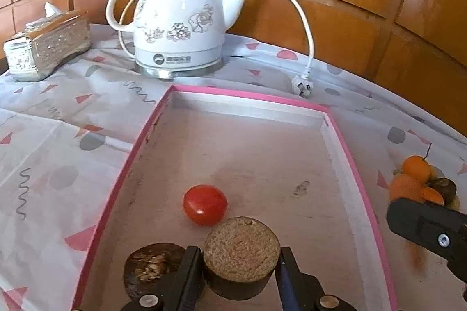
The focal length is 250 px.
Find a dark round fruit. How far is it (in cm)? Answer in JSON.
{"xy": [156, 260], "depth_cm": 12.8}
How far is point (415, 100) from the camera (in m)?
0.408
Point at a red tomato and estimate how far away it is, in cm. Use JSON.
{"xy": [203, 203], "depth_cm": 16.8}
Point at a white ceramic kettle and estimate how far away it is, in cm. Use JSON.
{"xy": [183, 18], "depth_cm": 28.2}
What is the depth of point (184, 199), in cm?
17.2
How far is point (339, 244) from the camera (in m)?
0.185
